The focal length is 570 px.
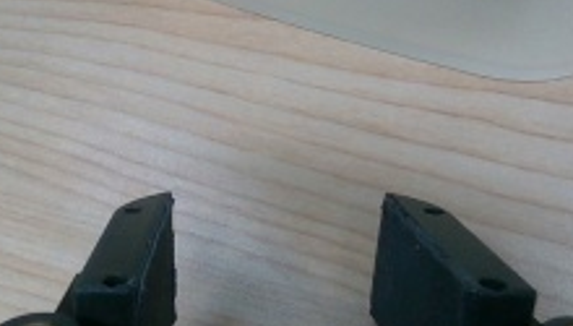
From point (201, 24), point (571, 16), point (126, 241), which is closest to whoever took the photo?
point (126, 241)

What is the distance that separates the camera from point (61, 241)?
0.424ft

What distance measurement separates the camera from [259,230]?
12.4cm

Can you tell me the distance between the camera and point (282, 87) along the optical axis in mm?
146

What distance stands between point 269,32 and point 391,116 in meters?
0.044

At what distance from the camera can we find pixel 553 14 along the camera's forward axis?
0.398 ft

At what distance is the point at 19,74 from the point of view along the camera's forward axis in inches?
6.46

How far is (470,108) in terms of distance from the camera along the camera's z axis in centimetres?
13.5

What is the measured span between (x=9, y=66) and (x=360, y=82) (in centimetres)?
10.5

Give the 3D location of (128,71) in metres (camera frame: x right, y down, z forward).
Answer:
(-0.044, -0.025, 0.158)

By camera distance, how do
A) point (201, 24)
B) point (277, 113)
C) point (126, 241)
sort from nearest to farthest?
point (126, 241)
point (277, 113)
point (201, 24)

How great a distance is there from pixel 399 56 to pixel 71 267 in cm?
9.4

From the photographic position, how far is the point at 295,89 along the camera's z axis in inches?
5.71

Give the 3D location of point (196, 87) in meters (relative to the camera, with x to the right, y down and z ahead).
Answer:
(-0.024, -0.020, 0.150)

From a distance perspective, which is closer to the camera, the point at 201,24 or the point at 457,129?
the point at 457,129

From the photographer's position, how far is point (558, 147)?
0.126 meters

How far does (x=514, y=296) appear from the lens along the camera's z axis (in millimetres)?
69

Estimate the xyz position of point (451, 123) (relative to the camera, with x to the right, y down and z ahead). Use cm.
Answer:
(3.6, -0.8, 13.3)

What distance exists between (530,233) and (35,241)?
109 millimetres

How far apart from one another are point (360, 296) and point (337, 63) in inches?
2.44

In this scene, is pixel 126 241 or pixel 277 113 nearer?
pixel 126 241

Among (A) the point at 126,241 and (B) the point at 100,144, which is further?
(B) the point at 100,144

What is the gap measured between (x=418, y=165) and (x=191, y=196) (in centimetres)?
5.1
